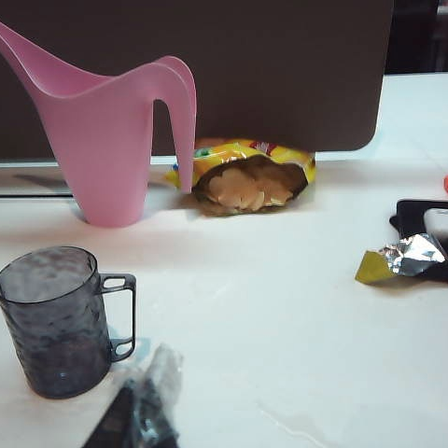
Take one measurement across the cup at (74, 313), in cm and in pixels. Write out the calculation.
True size ≈ 11.8 cm
Opposite edges: (51, 247), (99, 382)
Size in the image = sqrt((99 - 51)^2 + (382 - 247)^2) = 143 px
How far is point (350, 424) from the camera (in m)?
0.301
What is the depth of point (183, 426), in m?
0.310
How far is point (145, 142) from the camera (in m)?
0.538
